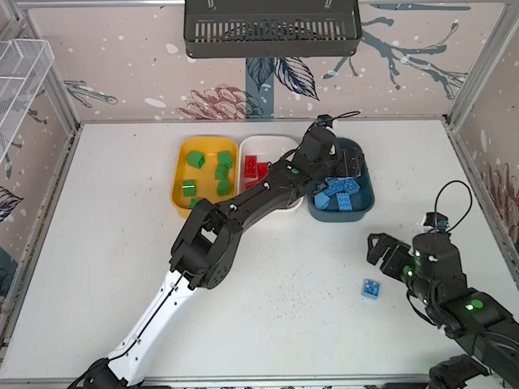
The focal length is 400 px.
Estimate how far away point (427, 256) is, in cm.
62.9
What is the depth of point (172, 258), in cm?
67.7
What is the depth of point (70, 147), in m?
1.235
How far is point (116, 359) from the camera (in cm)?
65.5
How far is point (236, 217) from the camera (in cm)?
66.7
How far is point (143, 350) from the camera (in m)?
0.650
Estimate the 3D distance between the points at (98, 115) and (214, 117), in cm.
36.4
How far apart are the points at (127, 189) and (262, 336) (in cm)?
51.7
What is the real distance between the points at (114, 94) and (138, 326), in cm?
75.0
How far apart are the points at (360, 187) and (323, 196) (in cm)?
10.7
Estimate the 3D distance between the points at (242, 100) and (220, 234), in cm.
66.2
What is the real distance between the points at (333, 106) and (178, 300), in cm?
80.7
